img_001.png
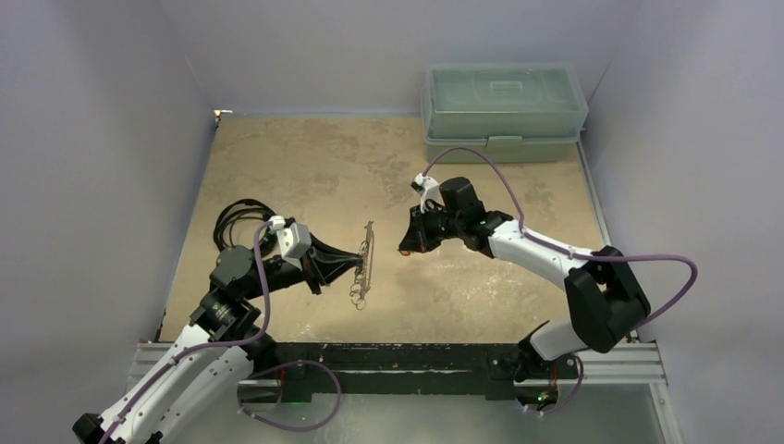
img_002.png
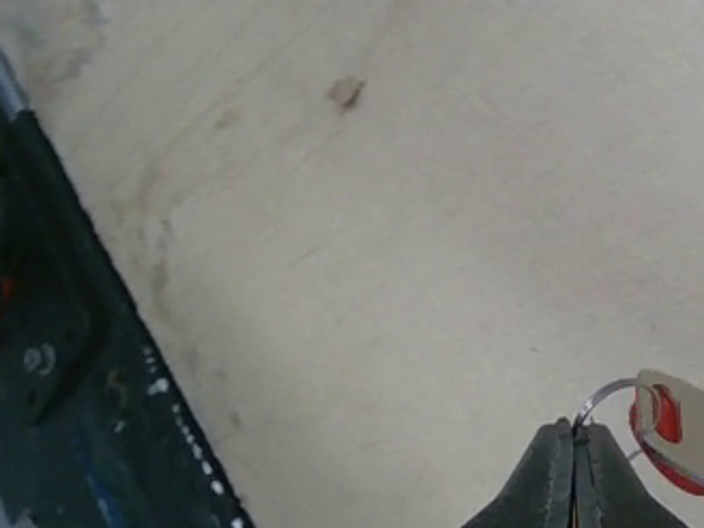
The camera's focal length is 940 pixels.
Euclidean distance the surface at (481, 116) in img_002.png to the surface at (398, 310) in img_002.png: 3 inches
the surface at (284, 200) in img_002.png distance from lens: 14 inches
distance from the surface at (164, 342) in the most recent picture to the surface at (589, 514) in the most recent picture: 13 inches
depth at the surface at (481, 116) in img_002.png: 11 inches
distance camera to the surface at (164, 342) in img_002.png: 16 inches
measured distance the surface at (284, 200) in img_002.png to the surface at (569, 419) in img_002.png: 6 inches
